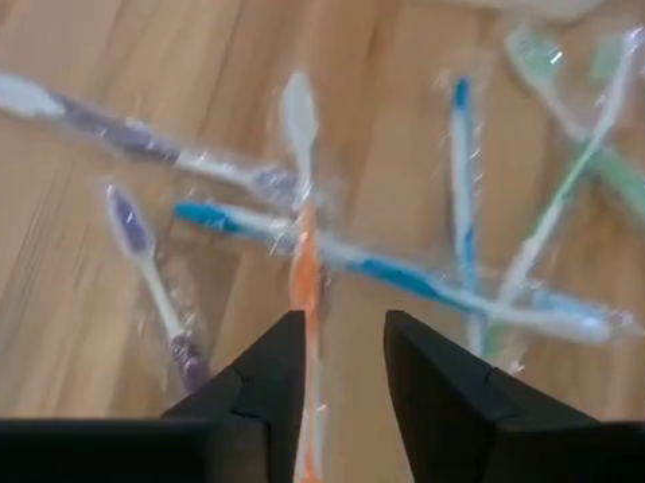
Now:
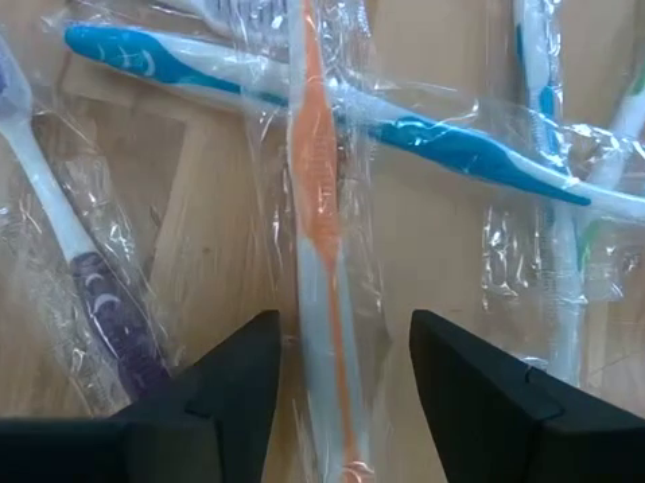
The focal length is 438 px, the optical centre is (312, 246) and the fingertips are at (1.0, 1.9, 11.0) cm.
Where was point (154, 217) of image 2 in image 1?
[218, 313]
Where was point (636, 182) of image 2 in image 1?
[526, 299]
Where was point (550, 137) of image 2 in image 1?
[467, 270]
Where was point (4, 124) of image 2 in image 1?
[140, 261]
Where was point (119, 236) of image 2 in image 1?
[198, 325]
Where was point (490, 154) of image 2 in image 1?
[424, 281]
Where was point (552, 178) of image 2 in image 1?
[466, 297]
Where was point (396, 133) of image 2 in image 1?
[363, 268]
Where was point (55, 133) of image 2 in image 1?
[167, 263]
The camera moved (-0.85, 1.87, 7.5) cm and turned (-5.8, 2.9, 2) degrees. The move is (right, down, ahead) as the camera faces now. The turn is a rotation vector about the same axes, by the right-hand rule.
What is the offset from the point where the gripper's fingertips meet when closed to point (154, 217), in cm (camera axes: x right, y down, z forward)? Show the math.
Same point in image 1: (218, 313)
Lens distortion: small
Without the rotation = (218, 313) rotated by (5.8, -2.9, -2) degrees = (197, 272)
Shift in y = 272 - 217 = 55 px
Pixels from centre = 272 - 246 = 26 px
Depth = (focal length · move down - pixels from centre · move ahead) / shift = (438 · 1.87 - 26 · 7.5) / 55 = (819.06 - 195) / 55 = 624.06 / 55 = 11.3 cm
Right of the camera = (x - centre x) · depth / focal length = (154 - 312) · 11.3 / 438 = -4.1 cm
Down from the camera = (y - centre y) · depth / focal length = (217 - 246) · 11.3 / 438 = -0.7 cm
From the fingertips = (right, down, depth) - fingertips = (-4.1, -0.7, 11.3) - (1.0, 1.9, 11.0) = (-5.1, -2.6, 0.3) cm
If I closed now, would that point be between the fingertips? no
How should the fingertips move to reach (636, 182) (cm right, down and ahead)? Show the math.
Same point in image 1: (526, 299)
Lens distortion: small
Without the rotation = (526, 299) rotated by (5.8, -2.9, -2) degrees = (499, 247)
Shift in x = 499 - 636 = -137 px
Pixels from centre = 499 - 312 = 187 px
Depth = (focal length · move right - pixels from centre · move ahead) / shift = (438 · (-0.85) - 187 · 7.5) / (-137) = (-372.3 - 1402.5) / (-137) = -1774.8 / (-137) = 13.0 cm
Right of the camera ≈ 9.8 cm
Down from the camera ≈ -1.9 cm
From the fingertips = (right, down, depth) - fingertips = (9.8, -1.9, 13.0) - (1.0, 1.9, 11.0) = (8.8, -3.8, 2.0) cm
If I closed now, would that point be between the fingertips? no
